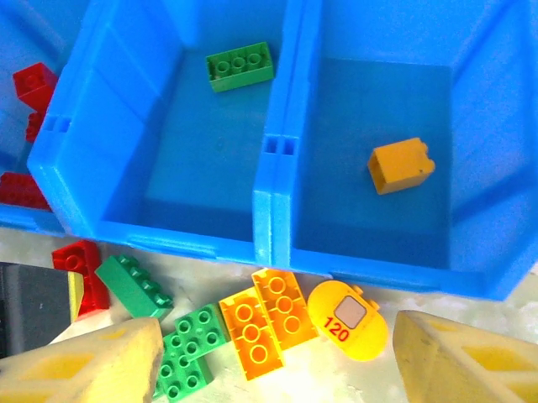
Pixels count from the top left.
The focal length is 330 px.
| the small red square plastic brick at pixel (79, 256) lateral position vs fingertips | left: 173 mm |
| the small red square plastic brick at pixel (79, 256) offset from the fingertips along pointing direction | 173 mm |
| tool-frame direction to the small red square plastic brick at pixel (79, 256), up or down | down |
